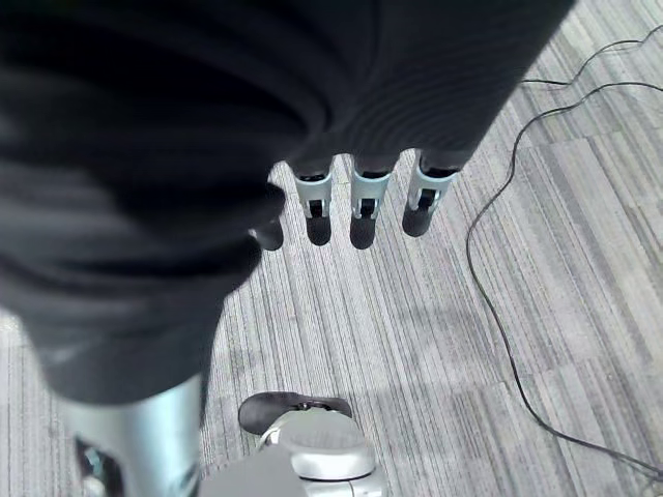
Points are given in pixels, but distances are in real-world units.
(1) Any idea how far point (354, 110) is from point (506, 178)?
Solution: Point (354, 110) and point (506, 178) are 750mm apart.
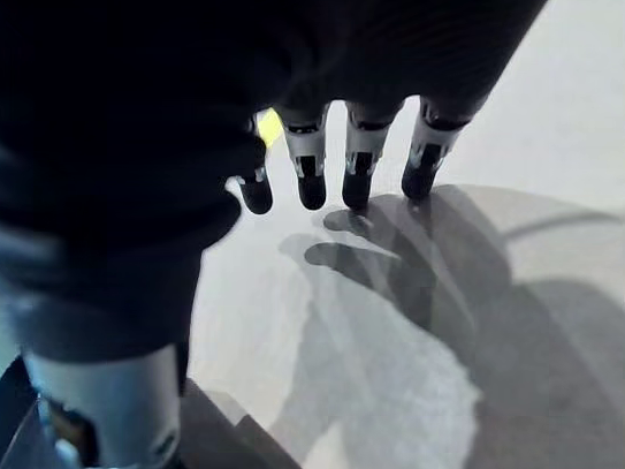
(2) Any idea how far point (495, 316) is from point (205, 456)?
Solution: Point (495, 316) and point (205, 456) are 112mm apart.
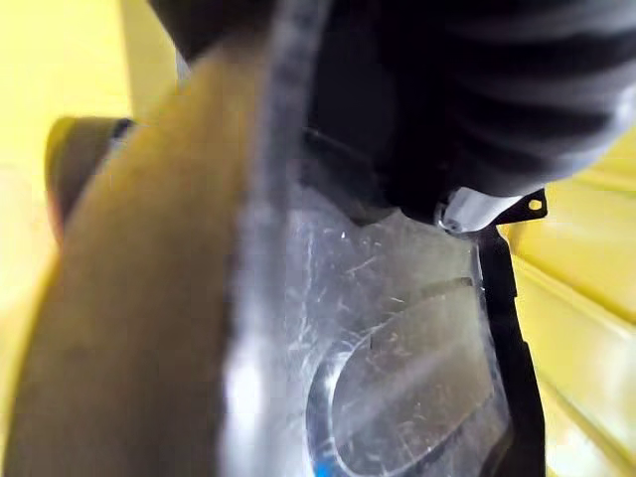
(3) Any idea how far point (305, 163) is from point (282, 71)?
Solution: Point (305, 163) and point (282, 71) are 25mm apart.
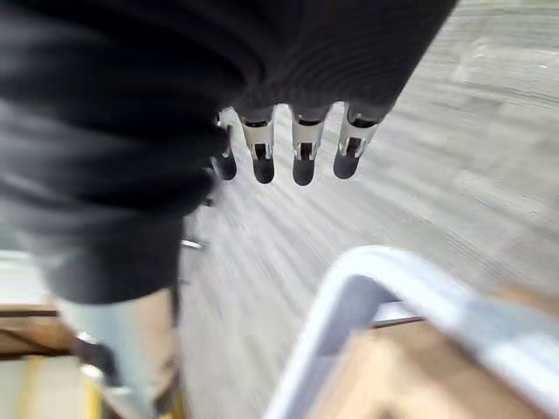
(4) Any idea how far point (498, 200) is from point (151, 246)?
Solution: Point (498, 200) and point (151, 246) are 707mm apart.
